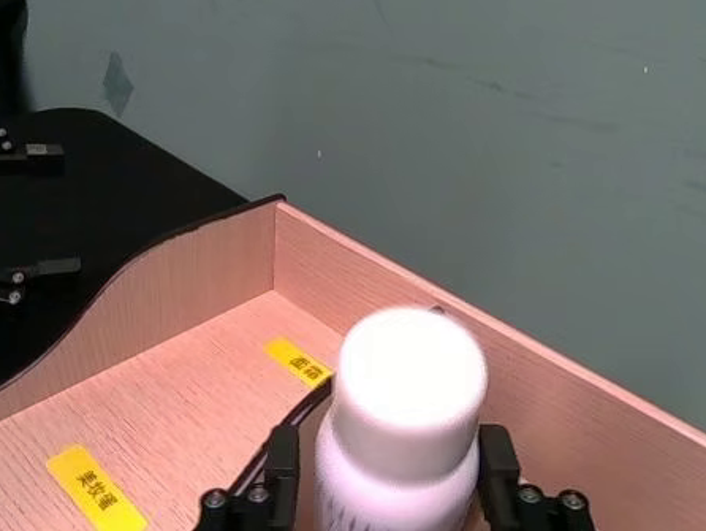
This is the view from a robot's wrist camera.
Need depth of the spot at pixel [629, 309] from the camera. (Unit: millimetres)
Roughly 381 millimetres.
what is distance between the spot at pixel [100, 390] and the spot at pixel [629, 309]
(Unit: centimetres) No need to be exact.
roughly 30 centimetres
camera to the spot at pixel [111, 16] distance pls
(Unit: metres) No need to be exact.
Depth: 0.69 metres.
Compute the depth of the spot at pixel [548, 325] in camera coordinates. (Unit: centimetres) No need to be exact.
Estimated at 43 centimetres.
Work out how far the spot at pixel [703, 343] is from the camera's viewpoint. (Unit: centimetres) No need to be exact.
I'd say 36 centimetres.
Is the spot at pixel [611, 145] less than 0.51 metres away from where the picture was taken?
Yes.
